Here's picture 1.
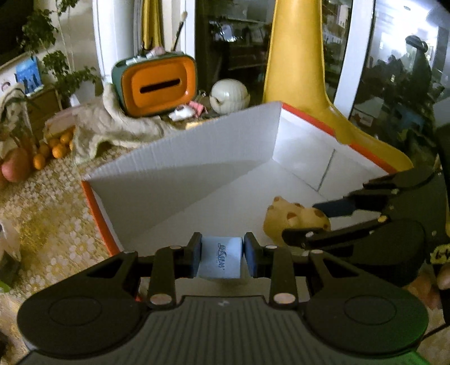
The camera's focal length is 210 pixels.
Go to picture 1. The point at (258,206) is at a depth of 28.3 cm.
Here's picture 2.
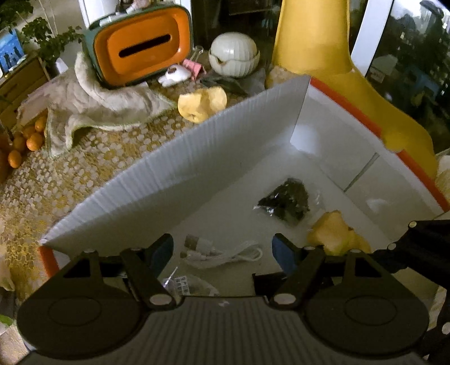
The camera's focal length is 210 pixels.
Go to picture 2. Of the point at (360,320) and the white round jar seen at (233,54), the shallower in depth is the point at (360,320).
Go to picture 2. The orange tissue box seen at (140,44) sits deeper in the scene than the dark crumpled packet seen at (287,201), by 9.0 cm.
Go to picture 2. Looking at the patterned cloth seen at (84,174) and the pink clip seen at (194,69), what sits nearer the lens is the patterned cloth.
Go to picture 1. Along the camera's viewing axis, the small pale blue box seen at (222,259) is 13.4 cm out.
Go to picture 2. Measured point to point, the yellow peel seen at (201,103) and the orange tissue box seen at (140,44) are 18.6 cm apart.
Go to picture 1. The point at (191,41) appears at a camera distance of 121.6 cm.
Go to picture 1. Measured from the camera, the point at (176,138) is 20.4 cm away.
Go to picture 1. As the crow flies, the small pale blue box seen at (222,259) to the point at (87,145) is 39.2 cm.
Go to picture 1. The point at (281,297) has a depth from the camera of 6.0 cm.
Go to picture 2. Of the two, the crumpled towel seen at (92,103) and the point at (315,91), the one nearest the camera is the point at (315,91).
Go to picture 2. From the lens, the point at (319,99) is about 19.2 cm away.
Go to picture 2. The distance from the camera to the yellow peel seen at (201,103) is 26.0 cm.
